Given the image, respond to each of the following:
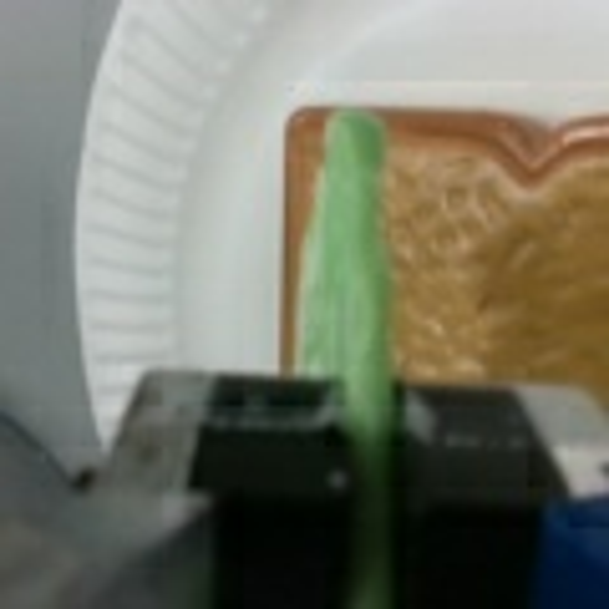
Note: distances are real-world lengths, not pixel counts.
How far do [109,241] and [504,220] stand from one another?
114 millimetres

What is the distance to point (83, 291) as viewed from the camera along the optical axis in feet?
0.689

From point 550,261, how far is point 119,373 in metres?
0.128

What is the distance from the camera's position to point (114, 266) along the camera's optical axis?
0.669 ft

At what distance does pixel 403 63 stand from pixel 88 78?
11.9 centimetres

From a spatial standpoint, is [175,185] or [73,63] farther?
[73,63]

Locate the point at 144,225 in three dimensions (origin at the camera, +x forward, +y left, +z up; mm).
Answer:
(197, 47, 26)

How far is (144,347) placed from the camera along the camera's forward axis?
207mm

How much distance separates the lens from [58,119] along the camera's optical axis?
9.63 inches

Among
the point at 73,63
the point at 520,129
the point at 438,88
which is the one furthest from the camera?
the point at 73,63

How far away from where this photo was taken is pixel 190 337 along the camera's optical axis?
203 millimetres

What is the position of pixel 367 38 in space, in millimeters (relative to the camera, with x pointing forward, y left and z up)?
(158, -8, 59)

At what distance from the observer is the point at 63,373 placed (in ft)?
0.870

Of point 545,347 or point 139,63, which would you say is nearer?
point 545,347

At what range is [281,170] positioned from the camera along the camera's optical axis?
179 millimetres

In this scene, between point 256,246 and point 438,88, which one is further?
point 256,246

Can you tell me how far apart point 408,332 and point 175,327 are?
83 millimetres

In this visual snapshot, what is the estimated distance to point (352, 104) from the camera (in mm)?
163

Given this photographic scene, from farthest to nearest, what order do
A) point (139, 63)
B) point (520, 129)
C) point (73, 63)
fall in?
point (73, 63) → point (139, 63) → point (520, 129)

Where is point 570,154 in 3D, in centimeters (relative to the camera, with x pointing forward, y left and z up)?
(12.3, -3.8, 2.8)

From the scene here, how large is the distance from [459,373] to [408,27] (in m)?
0.069

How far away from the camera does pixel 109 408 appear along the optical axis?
8.43 inches
